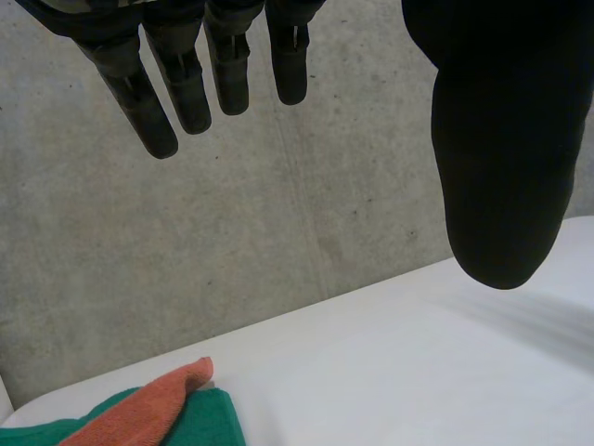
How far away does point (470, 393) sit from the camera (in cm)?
34.9

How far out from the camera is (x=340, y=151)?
713 mm

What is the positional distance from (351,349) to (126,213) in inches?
17.13

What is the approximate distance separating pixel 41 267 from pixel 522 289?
0.767 metres

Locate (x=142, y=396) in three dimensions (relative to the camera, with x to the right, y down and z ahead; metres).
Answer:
(-0.183, 0.200, 0.425)

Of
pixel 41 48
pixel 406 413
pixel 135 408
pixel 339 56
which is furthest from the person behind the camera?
pixel 339 56

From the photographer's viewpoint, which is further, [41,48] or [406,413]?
[41,48]

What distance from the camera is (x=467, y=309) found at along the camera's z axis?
0.522 m

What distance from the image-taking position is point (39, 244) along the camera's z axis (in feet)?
1.960

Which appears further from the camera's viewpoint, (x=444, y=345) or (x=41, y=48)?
(x=41, y=48)

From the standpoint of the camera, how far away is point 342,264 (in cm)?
73.2

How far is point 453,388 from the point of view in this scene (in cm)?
36.2

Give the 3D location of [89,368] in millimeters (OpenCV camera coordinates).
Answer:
(-363, 248, 630)

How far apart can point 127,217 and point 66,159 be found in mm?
134

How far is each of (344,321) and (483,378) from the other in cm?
25.4

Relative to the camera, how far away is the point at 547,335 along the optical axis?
0.410 m

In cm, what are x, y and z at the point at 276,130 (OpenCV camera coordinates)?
(-4.1, -17.8, 68.0)

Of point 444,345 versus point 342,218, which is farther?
point 342,218

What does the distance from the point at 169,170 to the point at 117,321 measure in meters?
0.281

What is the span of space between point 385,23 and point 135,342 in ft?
2.521

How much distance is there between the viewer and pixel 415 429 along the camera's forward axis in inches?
12.64

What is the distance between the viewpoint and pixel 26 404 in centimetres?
59.5

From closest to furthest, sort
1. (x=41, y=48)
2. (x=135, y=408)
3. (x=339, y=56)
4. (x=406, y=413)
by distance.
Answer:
(x=406, y=413) < (x=135, y=408) < (x=41, y=48) < (x=339, y=56)
